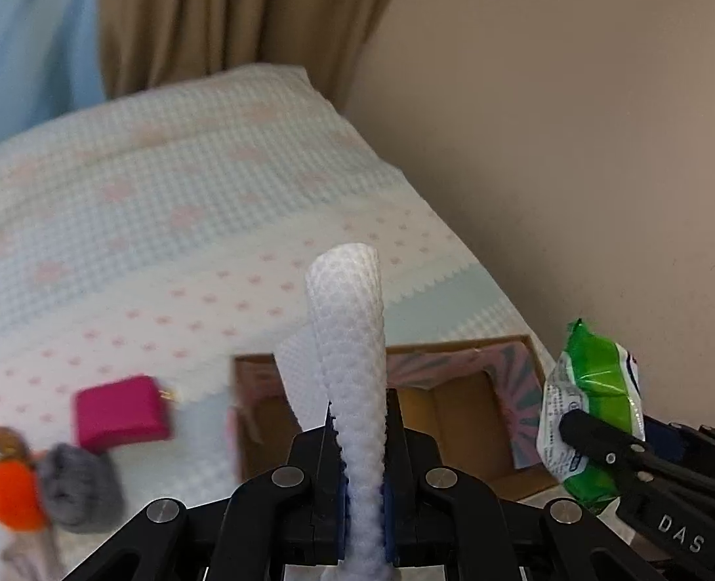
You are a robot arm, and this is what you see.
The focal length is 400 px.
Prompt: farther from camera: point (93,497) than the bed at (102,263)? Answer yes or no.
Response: No

